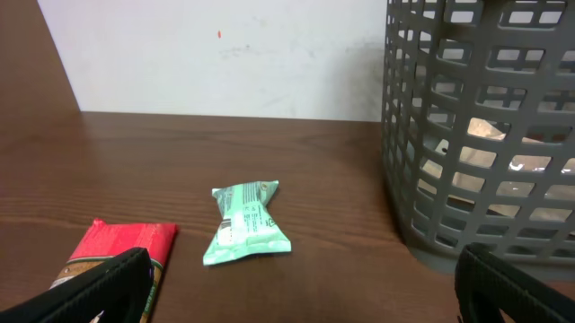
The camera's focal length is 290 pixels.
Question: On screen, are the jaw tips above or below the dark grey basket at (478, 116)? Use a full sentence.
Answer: In the picture, the jaw tips are below the dark grey basket at (478, 116).

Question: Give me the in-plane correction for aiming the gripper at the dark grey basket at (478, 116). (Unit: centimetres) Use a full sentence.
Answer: Along its own axes, the gripper should go toward the dark grey basket by 12.6 cm right and 1.5 cm up.

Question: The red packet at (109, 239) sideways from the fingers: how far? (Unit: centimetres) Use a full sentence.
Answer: Measured sideways from the fingers, the position of the red packet at (109, 239) is 18.5 cm left.

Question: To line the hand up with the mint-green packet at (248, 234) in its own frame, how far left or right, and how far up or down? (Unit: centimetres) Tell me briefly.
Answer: Go 4.1 cm left and 12.5 cm down.

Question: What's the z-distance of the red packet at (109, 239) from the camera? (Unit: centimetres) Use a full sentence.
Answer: The range from the camera to the red packet at (109, 239) is 29.9 cm.

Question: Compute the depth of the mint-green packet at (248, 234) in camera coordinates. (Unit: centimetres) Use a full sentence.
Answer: The mint-green packet at (248, 234) is at a depth of 29.7 cm.

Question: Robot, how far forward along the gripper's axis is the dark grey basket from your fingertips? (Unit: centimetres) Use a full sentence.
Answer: For the fingertips to be even with the dark grey basket, the arm must advance 11.4 cm.

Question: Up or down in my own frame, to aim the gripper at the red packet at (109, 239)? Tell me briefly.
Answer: Move the gripper down.

